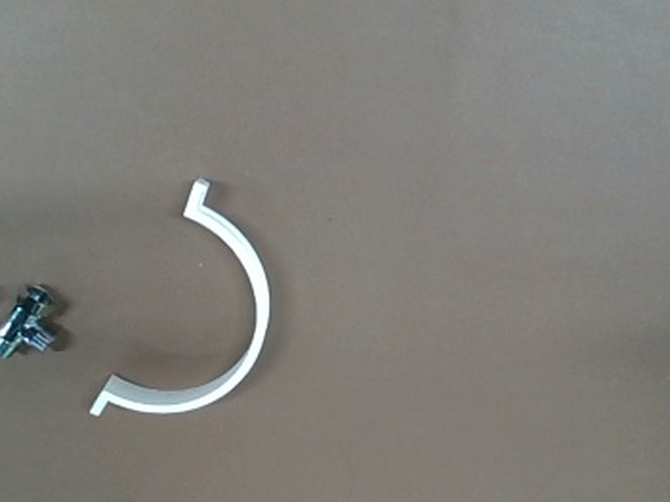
Q: is the spot at pixel (609,493) closer than 93 cm to the camera
A: Yes
Q: is the spot at pixel (58,501) closer than 90 cm to the camera
A: Yes
Q: is the spot at pixel (577,197) closer than 110 cm to the camera
A: Yes
Q: is the spot at pixel (88,170) closer than 90 cm to the camera
A: Yes
Q: is the spot at pixel (42,153) closer than 92 cm to the camera
A: Yes
